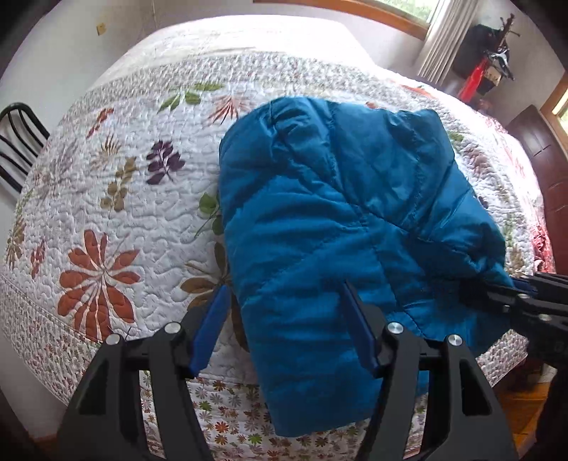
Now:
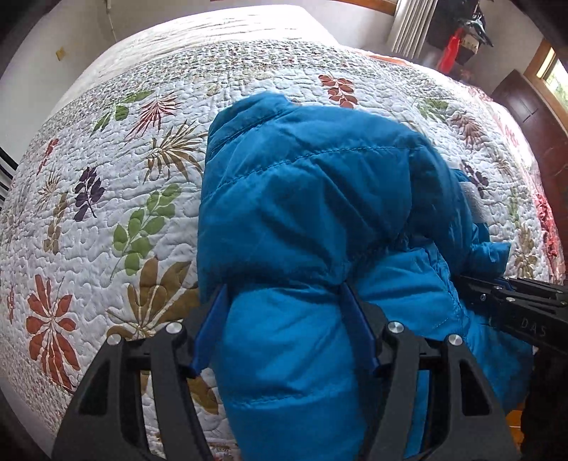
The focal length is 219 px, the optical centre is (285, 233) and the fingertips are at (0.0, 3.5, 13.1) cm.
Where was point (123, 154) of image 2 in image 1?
[203, 135]
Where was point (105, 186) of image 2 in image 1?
[185, 159]
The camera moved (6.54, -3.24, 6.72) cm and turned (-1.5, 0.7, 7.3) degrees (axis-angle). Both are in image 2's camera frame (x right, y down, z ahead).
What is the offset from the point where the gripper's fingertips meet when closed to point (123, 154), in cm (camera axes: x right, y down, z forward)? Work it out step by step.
Match in image 1: (203, 135)
Lens distortion: too large to triangulate
Depth ≈ 20.7 cm
Right of the camera ≈ -20.5 cm
Down from the camera ≈ -10.0 cm
From the fingertips = (right, down, depth) - fingertips = (-20.5, -10.0, 20.7) - (0.0, 3.5, 13.1) = (-20.5, -13.5, 7.6) cm
Is that point where the fingertips would close? no
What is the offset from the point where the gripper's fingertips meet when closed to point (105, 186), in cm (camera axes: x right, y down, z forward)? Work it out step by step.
Match in image 1: (185, 159)
Lens distortion: too large to triangulate
Depth ≈ 19.0 cm
Right of the camera ≈ -21.5 cm
Down from the camera ≈ -5.6 cm
From the fingertips = (right, down, depth) - fingertips = (-21.5, -5.6, 19.0) - (0.0, 3.5, 13.1) = (-21.5, -9.1, 5.9) cm
Is that point where the fingertips would close? no
